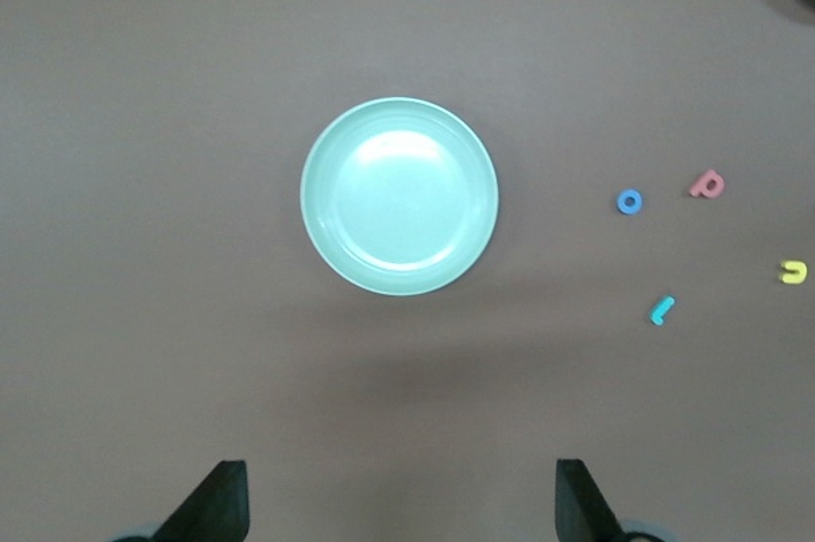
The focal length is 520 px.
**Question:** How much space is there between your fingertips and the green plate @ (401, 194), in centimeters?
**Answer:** 40.6 centimetres

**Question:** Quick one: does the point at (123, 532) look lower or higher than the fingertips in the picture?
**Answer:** lower

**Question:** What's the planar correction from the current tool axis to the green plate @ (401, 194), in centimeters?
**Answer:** left 2.6 centimetres, then up 10.9 centimetres

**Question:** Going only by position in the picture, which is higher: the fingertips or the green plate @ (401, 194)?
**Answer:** the green plate @ (401, 194)

